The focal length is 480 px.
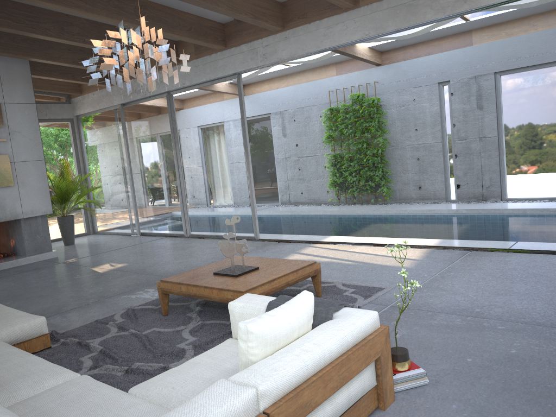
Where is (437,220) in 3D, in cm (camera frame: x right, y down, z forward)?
(282, 21, 850)

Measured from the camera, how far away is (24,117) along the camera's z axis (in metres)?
8.11

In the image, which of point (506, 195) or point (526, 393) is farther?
point (506, 195)

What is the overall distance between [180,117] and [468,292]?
625cm

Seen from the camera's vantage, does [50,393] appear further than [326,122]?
No

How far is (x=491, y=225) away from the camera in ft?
24.6

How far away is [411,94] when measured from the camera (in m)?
10.3

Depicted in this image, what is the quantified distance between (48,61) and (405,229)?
6470mm

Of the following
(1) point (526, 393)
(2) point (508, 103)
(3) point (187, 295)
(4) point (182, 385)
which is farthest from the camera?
(2) point (508, 103)

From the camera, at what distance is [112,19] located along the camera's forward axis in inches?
241

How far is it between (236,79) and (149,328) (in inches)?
191

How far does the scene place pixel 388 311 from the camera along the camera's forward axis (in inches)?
156

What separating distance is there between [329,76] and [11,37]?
6.81 metres

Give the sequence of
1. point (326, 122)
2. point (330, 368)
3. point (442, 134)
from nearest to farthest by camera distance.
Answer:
1. point (330, 368)
2. point (442, 134)
3. point (326, 122)

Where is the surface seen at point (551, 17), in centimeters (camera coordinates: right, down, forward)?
(486, -338, 854)

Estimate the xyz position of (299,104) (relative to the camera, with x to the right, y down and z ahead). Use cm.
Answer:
(55, -262, 1215)

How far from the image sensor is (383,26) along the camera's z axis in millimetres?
5965

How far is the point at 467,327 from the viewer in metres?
3.47

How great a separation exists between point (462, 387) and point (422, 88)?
8.47 m

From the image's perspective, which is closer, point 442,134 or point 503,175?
point 503,175

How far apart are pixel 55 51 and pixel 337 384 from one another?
7736mm

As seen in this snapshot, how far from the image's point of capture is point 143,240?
30.7ft

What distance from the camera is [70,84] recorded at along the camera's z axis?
10.3 meters
